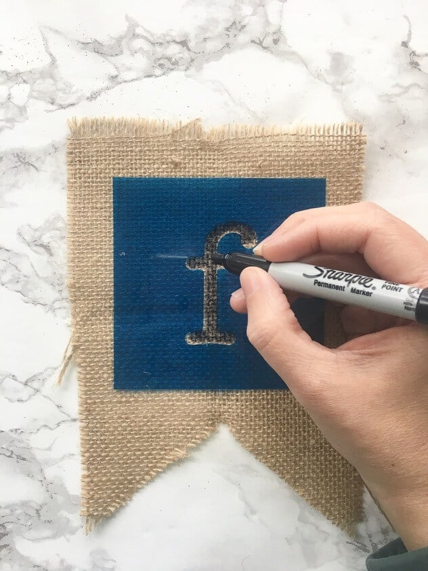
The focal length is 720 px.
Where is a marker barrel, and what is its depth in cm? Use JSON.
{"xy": [347, 288], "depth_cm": 27.3}
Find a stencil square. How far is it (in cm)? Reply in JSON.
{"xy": [178, 287], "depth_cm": 32.1}
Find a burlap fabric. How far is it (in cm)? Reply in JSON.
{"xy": [189, 416], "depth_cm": 32.2}
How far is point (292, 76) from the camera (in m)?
0.325
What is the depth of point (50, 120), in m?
0.325
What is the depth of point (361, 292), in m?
0.271
